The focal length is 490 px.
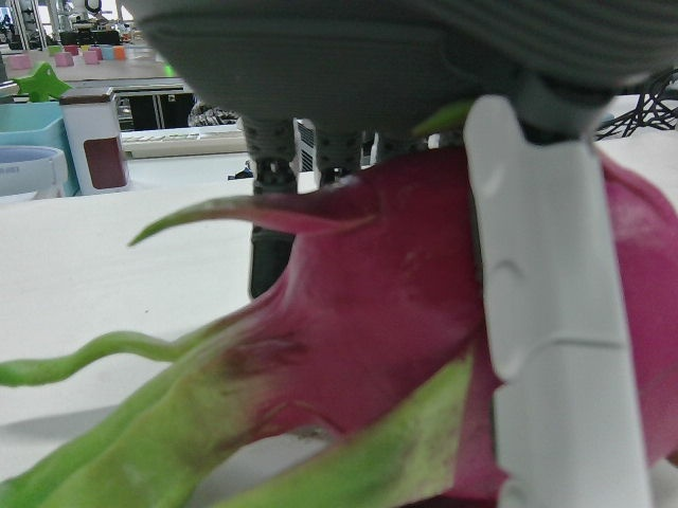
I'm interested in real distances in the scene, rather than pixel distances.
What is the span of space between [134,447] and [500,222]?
0.312 ft

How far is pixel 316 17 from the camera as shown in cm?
7.3

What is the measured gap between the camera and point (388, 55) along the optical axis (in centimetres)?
7.7

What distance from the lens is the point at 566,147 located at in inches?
2.79

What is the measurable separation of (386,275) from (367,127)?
0.03m

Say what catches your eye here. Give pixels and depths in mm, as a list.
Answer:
- fruit [370, 350]: 105 mm

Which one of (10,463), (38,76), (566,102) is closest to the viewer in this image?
(566,102)

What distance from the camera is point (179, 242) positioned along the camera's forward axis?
33.1cm

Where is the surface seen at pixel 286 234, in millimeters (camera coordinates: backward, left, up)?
(-131, 14, 5)

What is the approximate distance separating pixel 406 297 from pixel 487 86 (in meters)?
0.04

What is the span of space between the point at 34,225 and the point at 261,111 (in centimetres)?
34.0

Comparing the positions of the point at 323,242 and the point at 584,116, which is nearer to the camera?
the point at 584,116

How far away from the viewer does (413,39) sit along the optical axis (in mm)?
74

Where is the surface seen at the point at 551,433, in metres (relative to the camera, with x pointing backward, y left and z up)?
(-0.067, -0.029, -0.025)

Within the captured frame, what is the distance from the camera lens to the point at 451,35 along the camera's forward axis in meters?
0.07

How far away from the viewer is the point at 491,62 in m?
0.07

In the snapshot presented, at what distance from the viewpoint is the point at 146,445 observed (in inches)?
4.43

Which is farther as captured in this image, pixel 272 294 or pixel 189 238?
pixel 189 238
